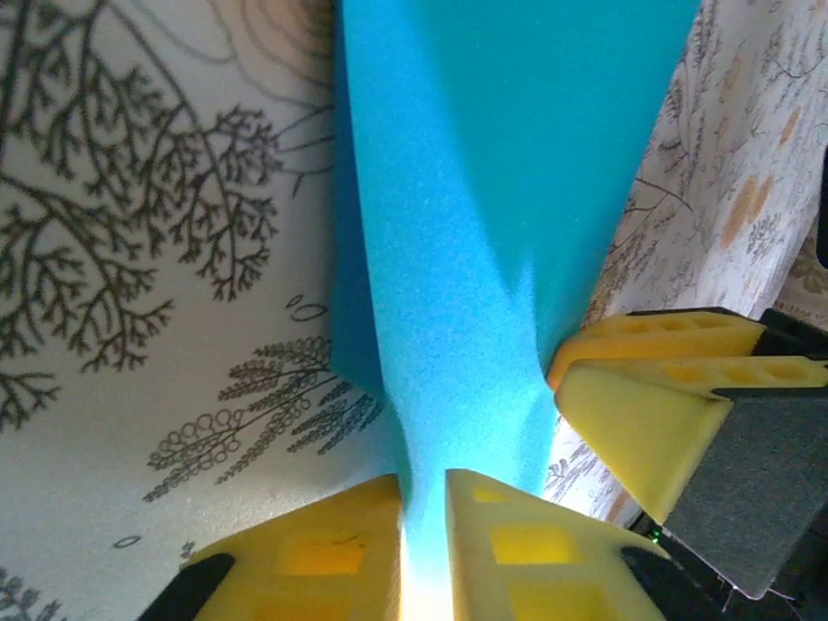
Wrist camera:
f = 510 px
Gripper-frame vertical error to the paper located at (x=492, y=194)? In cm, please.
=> up 5.0
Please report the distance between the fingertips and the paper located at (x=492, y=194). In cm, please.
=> 5.8
